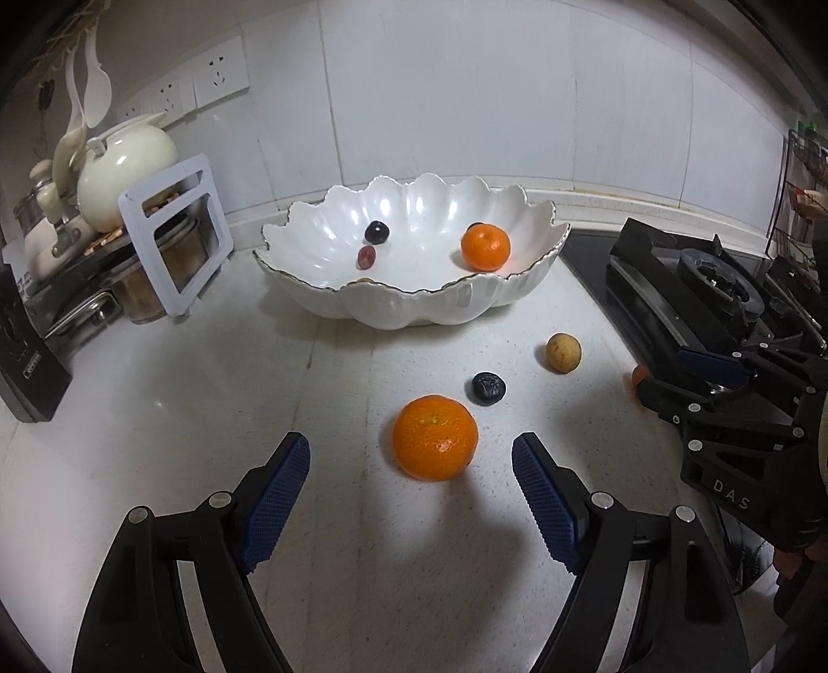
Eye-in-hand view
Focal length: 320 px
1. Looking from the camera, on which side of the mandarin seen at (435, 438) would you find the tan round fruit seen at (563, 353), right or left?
right
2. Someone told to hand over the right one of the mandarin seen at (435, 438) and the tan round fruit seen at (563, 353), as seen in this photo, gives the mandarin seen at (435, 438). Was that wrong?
yes
